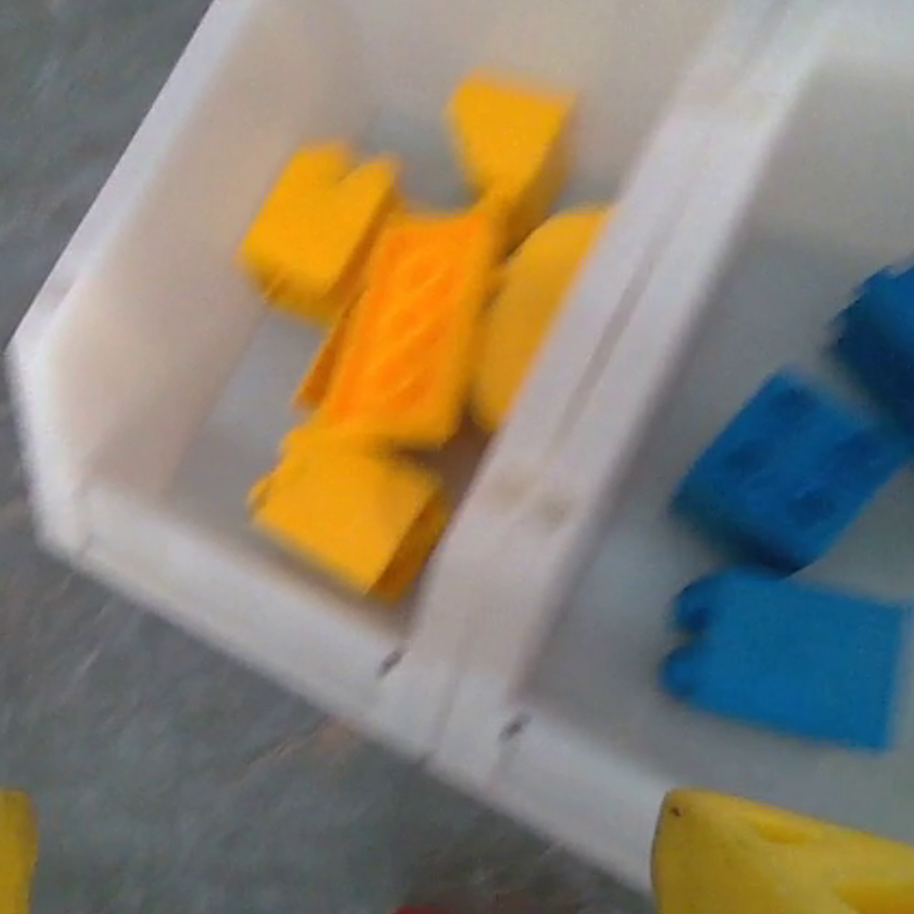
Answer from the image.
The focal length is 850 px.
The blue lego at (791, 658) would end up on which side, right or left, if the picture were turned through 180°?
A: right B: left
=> B: left
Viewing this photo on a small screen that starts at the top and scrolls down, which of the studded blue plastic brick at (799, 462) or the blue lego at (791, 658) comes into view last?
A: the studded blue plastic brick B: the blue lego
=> B: the blue lego
